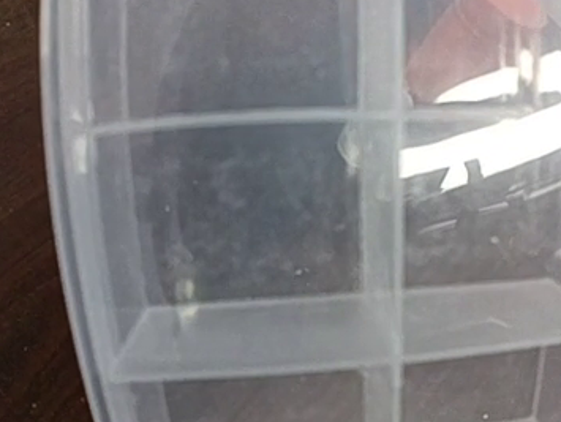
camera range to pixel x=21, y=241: 24.2 centimeters
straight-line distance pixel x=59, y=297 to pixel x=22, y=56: 15.2 centimeters
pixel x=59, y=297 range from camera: 23.5 centimeters
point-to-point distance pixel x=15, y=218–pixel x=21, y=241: 1.2 centimeters
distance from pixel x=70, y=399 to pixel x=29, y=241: 7.9 centimeters
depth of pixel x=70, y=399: 21.5 centimeters
